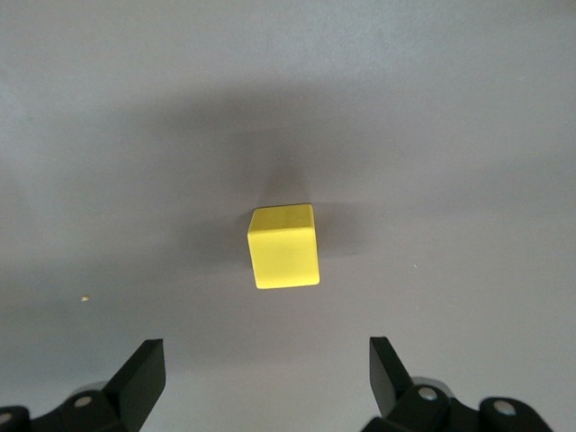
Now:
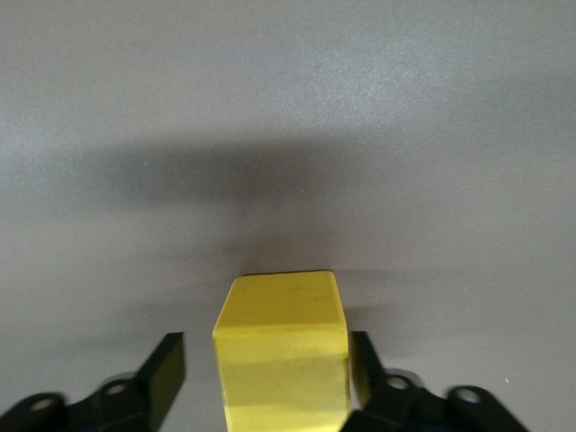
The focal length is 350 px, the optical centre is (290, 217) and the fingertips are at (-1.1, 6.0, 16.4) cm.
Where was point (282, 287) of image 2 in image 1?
[281, 213]
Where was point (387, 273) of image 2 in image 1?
[346, 204]
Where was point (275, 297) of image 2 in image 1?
[278, 217]
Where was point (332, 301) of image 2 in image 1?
[308, 217]
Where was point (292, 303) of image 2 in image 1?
[287, 220]
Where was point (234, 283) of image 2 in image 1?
[254, 212]
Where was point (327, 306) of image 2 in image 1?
[305, 220]
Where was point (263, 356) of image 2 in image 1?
[273, 246]
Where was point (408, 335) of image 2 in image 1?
[356, 240]
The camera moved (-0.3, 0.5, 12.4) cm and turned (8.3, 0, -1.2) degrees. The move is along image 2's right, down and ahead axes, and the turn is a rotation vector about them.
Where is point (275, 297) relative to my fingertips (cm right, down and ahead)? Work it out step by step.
Same point in image 1: (278, 217)
Lens distortion: small
Corrected for the turn = (278, 217) rotated by (-8.3, 0, 1.2) degrees = (277, 268)
Disparity in y = 268 - 297 = -29 px
Pixels from centre = 268 - 217 = 51 px
Depth = (focal length × move down - pixels from centre × move ahead) / disparity = (350 × 0.5 - 51 × 12.4) / (-29) = (175 - 632.4) / (-29) = -457.4 / (-29) = 15.8 cm
Right of the camera = (x - centre x) × depth / focal length = (275 - 290) × 15.8 / 350 = -0.7 cm
Down from the camera = (y - centre y) × depth / focal length = (297 - 217) × 15.8 / 350 = 3.6 cm
Offset = (right, down, depth) - fingertips = (-0.7, 3.6, 15.8) - (-1.1, 6.0, 16.4) = (0.4, -2.4, -0.6) cm
Between the fingers? no
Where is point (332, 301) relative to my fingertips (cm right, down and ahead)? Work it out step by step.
Same point in image 1: (308, 217)
Lens distortion: small
Corrected for the turn = (308, 217) rotated by (-8.3, 0, 1.2) degrees = (308, 268)
Disparity in y = 268 - 301 = -33 px
Pixels from centre = 268 - 217 = 51 px
Depth = (focal length × move down - pixels from centre × move ahead) / disparity = (350 × 0.5 - 51 × 12.4) / (-33) = (175 - 632.4) / (-33) = -457.4 / (-33) = 13.9 cm
Right of the camera = (x - centre x) × depth / focal length = (332 - 290) × 13.9 / 350 = 1.7 cm
Down from the camera = (y - centre y) × depth / focal length = (301 - 217) × 13.9 / 350 = 3.3 cm
Offset = (right, down, depth) - fingertips = (1.7, 3.3, 13.9) - (-1.1, 6.0, 16.4) = (2.8, -2.7, -2.5) cm
Between the fingers? no
